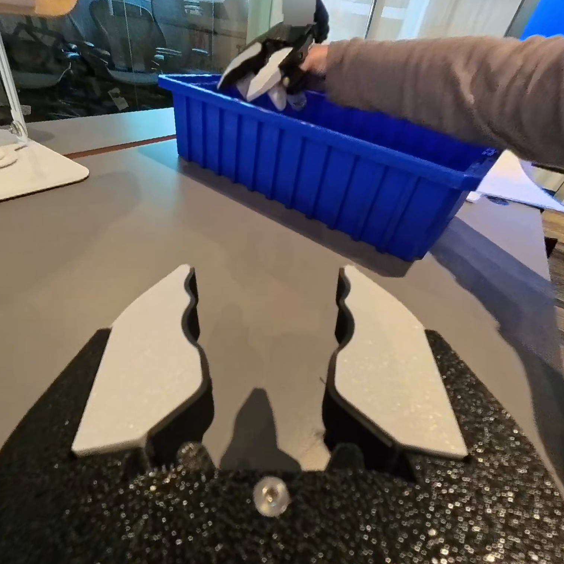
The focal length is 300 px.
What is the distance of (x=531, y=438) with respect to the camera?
7.64 inches

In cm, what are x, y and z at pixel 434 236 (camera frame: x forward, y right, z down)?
(31.1, 15.2, -4.6)

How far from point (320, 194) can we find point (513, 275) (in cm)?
23.2

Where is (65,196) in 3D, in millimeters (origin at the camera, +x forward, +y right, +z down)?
(323, -242, -95)

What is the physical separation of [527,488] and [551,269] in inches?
101.10

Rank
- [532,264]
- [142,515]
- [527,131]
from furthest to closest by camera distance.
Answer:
1. [532,264]
2. [527,131]
3. [142,515]

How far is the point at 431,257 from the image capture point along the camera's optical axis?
0.351 metres

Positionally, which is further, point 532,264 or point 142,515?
point 532,264

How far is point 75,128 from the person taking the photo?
491mm

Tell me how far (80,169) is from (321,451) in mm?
417

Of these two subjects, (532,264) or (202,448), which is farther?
(532,264)

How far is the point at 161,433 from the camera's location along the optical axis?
0.202ft

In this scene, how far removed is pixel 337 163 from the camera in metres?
0.320

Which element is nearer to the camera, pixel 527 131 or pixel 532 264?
pixel 527 131

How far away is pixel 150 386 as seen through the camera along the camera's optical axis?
70 mm

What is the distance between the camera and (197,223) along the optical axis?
1.066 ft

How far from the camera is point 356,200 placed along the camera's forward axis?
12.89 inches

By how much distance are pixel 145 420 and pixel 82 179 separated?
1.291 feet

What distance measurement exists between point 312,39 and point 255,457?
496 mm

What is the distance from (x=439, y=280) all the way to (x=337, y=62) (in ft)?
1.055

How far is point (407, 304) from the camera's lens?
0.906ft

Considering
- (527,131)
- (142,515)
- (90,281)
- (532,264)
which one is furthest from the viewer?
(532,264)

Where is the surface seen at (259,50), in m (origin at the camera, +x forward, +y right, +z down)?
(0.438, -0.034, -0.334)
